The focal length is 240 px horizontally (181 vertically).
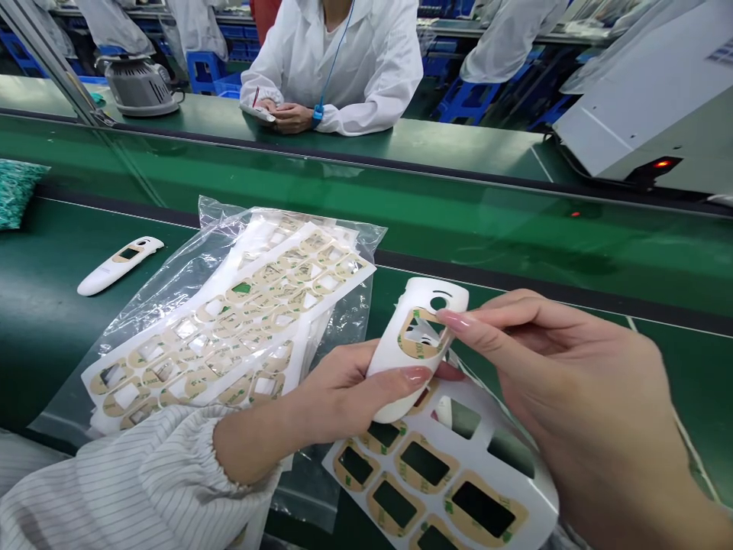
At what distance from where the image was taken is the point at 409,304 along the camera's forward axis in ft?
0.60

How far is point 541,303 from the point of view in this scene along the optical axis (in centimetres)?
17.6

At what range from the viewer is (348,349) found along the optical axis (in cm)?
18.0

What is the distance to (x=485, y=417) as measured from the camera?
18.2 centimetres

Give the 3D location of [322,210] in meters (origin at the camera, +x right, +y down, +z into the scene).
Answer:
(-0.208, -0.403, 1.102)

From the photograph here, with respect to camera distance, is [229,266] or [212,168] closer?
[229,266]

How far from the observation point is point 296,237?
30.2 cm

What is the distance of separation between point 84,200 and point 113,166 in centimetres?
46.8

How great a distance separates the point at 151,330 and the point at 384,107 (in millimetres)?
801

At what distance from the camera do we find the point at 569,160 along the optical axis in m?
0.72

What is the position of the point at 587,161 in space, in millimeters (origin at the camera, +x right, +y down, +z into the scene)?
(443, -323, 670)

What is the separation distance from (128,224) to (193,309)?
26.3cm

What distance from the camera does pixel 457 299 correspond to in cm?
19.0

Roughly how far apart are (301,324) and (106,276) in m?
0.28

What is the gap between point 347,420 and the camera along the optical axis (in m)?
0.14

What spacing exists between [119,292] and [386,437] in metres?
0.36

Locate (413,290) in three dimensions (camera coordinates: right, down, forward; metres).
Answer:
(0.029, 0.014, 0.187)

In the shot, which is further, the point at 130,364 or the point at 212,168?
the point at 212,168

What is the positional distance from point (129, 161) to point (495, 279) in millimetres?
1035

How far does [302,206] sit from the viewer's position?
1.03 metres
